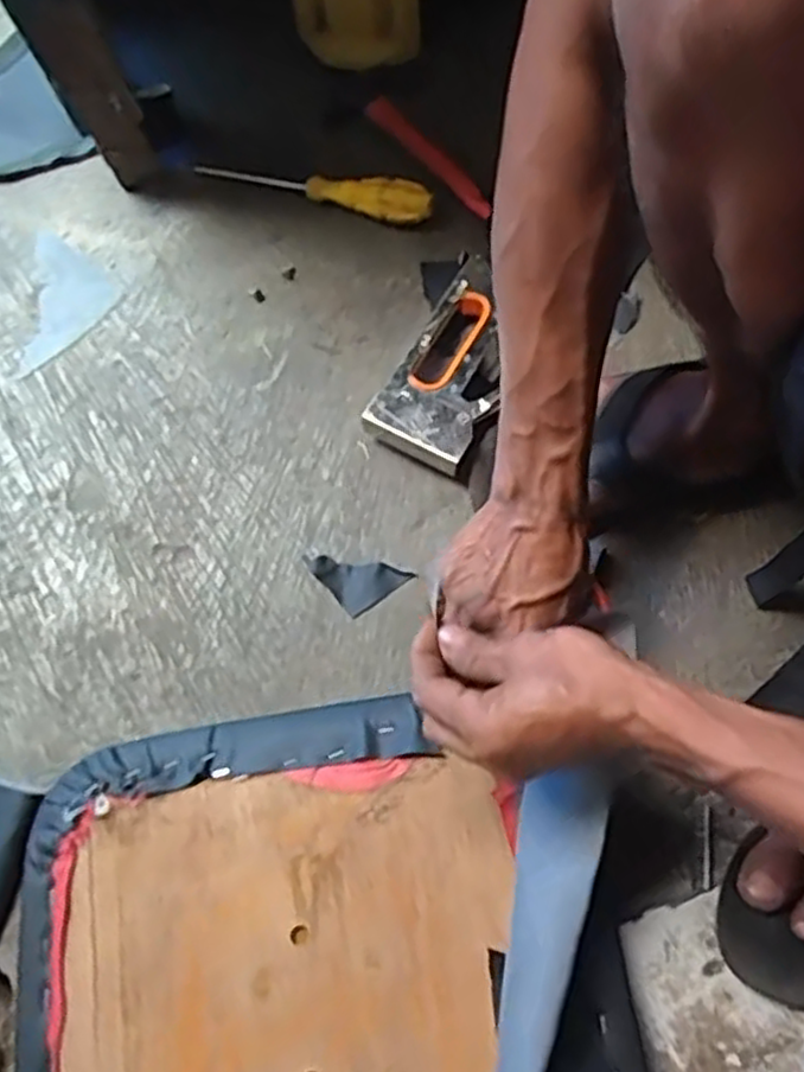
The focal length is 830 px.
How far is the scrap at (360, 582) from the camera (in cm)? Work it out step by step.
Opposite edges: (304, 559), (417, 575)
Real span across the view ≈ 8.3 cm
Span in the image = √((417 - 304)² + (575 - 559)²) = 114 px
Depth = focal length × real span / span in the image = 830 × 8.3 / 114 = 60.4 cm
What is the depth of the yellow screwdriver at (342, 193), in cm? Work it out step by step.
Opposite edges: (192, 169), (433, 199)
Real span across the view ≈ 20.5 cm
Span in the image = √((433 - 192)² + (199 - 169)²) = 243 px
Depth = focal length × real span / span in the image = 830 × 20.5 / 243 = 70.0 cm
